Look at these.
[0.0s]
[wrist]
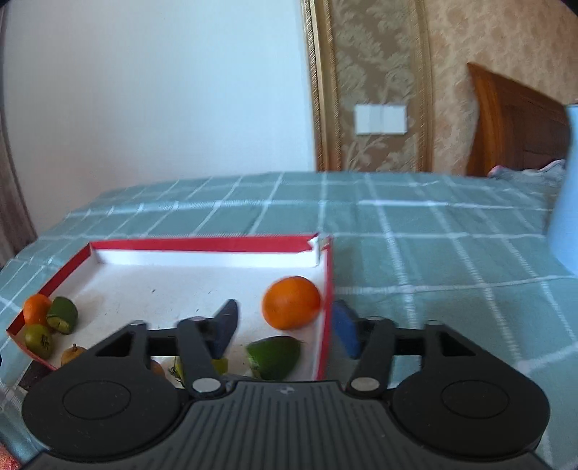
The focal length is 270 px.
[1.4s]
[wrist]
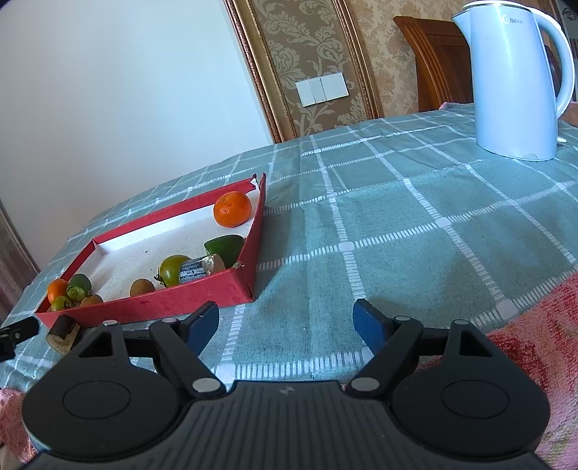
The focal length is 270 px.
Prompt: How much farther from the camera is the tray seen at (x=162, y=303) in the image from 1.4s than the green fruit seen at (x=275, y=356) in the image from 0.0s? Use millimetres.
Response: 39 millimetres

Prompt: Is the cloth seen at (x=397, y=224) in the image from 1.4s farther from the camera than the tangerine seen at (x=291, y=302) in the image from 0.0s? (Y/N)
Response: Y

